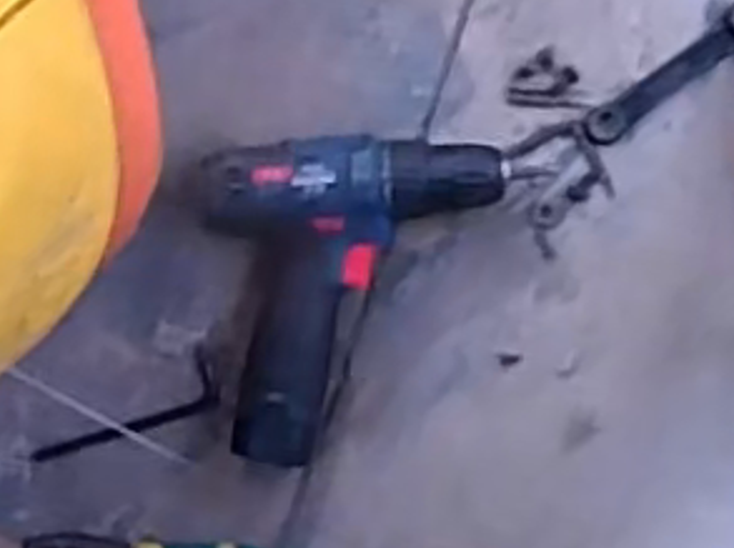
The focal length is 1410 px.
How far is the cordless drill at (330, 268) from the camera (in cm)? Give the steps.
Opposite edges: (298, 139), (298, 468)
Actual size ≈ 20.0 cm
Size in pixels = 468 - 139 = 329 px
Distance = focal length · actual size / size in pixels = 1410 · 20.0 / 329 = 85.7 cm
